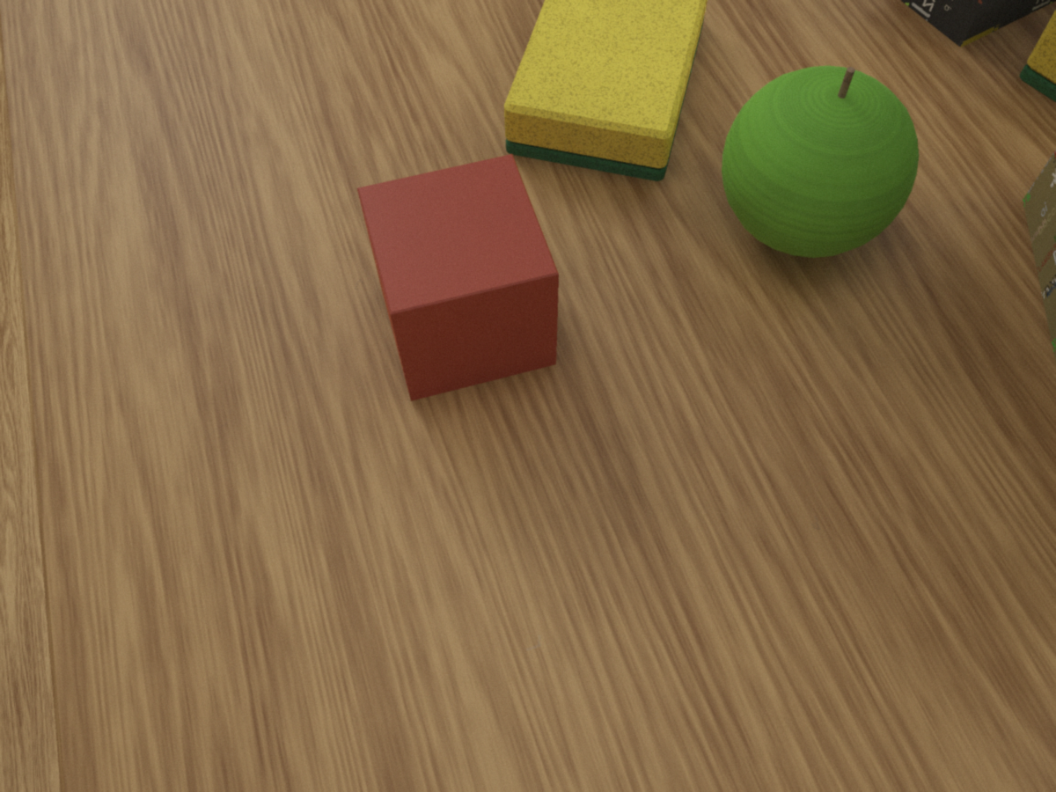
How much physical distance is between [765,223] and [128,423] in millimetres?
219

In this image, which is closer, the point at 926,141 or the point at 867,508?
the point at 867,508

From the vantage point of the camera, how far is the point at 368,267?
33.3 cm

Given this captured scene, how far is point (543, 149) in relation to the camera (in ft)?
1.16

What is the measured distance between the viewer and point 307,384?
12.13 inches

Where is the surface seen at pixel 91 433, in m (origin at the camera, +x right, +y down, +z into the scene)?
(-0.142, 0.012, 0.300)

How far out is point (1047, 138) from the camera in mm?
361

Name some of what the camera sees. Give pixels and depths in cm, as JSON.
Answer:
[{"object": "sponge", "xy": [605, 84], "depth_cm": 34.4}]

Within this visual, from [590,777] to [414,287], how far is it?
0.14 metres

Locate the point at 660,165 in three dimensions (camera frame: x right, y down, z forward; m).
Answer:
(0.049, -0.086, 0.343)

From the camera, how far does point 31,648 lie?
113.9 cm

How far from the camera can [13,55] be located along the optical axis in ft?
1.29

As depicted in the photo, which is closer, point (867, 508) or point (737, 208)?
point (867, 508)

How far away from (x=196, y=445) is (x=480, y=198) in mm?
121

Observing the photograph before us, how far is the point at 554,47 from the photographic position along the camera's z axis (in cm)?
35.5

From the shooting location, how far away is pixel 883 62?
15.13 inches

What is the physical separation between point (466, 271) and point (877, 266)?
6.16 inches

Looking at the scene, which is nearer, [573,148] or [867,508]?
[867,508]
